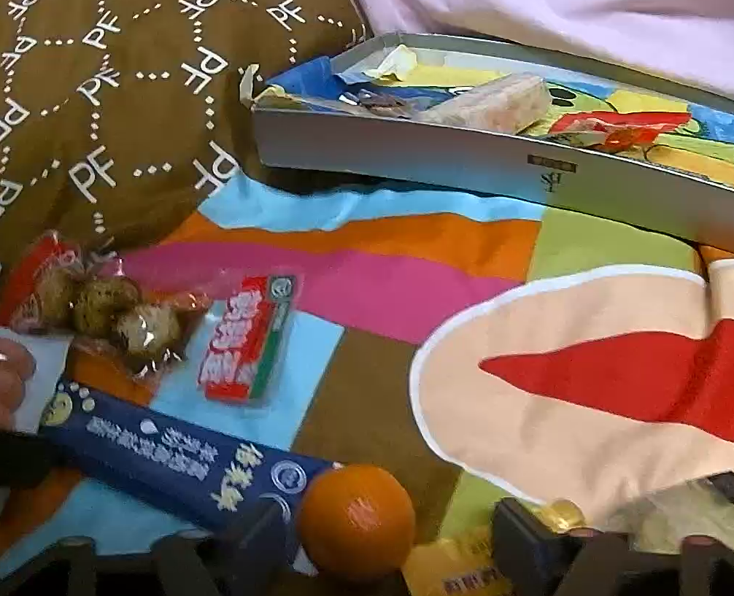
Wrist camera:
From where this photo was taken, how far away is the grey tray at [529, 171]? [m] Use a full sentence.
Seen from the camera, the grey tray at [529, 171] lies at a depth of 0.248 m.
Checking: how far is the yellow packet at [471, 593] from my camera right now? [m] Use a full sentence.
The yellow packet at [471, 593] sits 0.137 m from the camera.
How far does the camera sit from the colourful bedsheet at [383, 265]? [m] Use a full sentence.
The depth of the colourful bedsheet at [383, 265] is 0.232 m.
